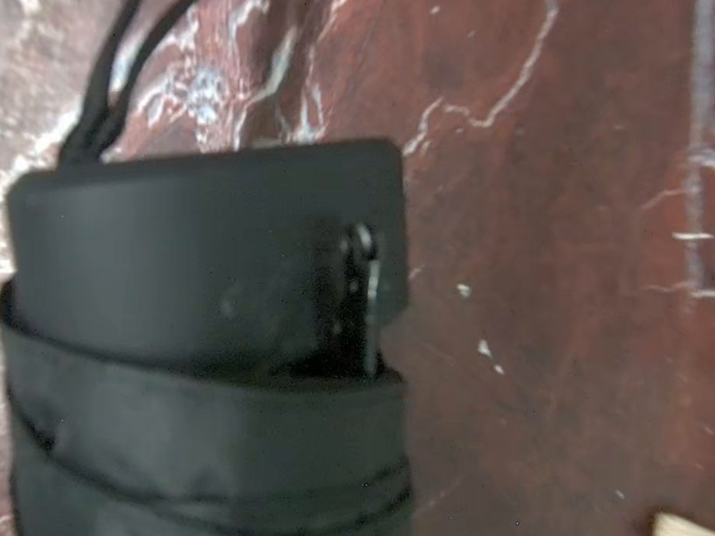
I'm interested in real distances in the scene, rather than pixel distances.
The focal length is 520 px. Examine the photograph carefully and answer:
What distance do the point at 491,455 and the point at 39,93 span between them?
13.7cm

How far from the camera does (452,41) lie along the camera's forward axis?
12.9cm

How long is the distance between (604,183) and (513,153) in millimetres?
25

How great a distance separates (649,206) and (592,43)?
4.1 centimetres

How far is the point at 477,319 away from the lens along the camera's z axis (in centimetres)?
13.9

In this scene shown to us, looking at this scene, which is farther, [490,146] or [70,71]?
[490,146]

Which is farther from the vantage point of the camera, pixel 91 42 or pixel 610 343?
pixel 610 343

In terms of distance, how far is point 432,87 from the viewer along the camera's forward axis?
0.128 meters

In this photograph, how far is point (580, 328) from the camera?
0.147m

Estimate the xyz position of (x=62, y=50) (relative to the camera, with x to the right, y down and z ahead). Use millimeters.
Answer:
(-64, -44, 104)

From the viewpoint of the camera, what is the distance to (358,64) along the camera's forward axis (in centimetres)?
12.3

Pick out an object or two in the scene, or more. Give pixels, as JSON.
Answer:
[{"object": "black umbrella", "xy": [209, 478]}]

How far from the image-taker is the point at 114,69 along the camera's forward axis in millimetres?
107

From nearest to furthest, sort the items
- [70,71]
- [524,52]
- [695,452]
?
[70,71] < [524,52] < [695,452]

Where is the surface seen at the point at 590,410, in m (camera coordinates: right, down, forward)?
(0.058, 0.035, 0.151)

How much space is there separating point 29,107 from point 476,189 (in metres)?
0.105

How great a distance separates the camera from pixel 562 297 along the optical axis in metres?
0.144

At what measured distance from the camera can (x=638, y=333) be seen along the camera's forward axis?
0.498 ft
